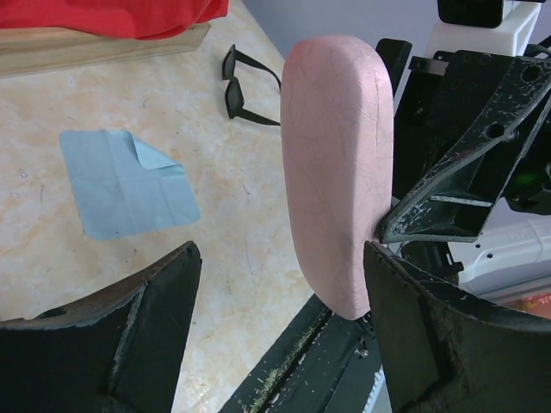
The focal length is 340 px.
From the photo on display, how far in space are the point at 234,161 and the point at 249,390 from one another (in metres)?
0.317

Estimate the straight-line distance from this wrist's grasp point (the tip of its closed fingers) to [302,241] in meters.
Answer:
0.049

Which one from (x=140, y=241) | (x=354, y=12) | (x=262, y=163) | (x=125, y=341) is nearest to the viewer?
(x=125, y=341)

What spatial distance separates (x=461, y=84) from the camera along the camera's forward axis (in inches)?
7.92

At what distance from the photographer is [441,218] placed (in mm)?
188

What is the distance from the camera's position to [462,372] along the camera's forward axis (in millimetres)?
67

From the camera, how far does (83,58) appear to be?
0.414 m

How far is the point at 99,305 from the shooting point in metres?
0.081

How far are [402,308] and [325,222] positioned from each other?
0.250 ft

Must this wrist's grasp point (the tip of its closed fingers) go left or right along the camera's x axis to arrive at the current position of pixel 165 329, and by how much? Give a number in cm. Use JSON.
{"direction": "left", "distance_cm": 3.7}

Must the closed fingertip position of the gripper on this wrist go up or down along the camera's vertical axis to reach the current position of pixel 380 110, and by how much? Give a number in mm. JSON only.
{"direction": "up", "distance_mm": 58}

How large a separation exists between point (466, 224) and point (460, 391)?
14.9cm

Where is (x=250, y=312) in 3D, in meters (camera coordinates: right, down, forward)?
(-0.036, 0.132, 0.421)

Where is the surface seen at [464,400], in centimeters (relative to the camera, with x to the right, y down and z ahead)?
(3.9, 4.1, 7.0)

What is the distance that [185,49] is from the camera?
0.562 meters

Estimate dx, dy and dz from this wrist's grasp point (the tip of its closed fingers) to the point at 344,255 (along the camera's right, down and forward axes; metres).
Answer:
(0.032, 0.005, 0.019)

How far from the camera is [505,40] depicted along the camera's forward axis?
0.195m

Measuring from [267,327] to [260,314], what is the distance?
0.060 feet

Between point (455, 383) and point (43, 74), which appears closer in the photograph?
point (455, 383)

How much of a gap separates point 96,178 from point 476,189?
36.7 cm

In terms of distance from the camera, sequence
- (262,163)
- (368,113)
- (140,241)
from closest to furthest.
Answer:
(368,113) < (140,241) < (262,163)

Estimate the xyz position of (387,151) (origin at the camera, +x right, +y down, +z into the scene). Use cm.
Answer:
(4.7, -2.4, 14.5)

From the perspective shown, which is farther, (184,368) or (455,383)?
(184,368)

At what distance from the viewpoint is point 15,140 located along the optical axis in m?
0.338

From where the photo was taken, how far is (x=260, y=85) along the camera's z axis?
26.16 inches

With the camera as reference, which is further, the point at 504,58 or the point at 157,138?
the point at 157,138
